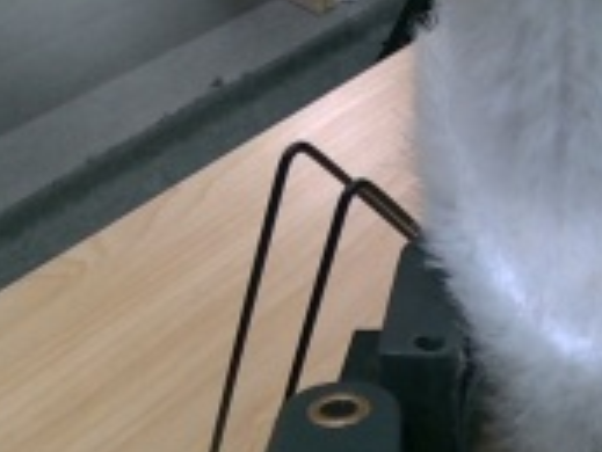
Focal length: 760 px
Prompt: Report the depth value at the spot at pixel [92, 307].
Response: around 0.45 meters

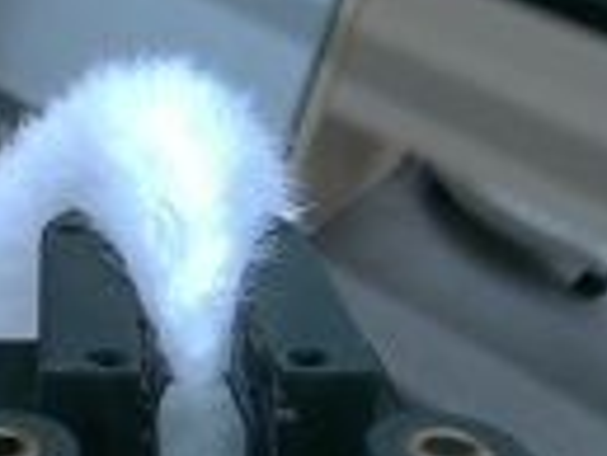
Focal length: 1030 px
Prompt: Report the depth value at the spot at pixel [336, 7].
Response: around 1.53 meters

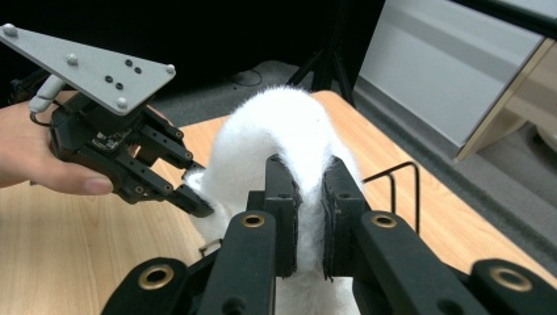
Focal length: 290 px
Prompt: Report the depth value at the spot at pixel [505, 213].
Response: around 1.18 meters

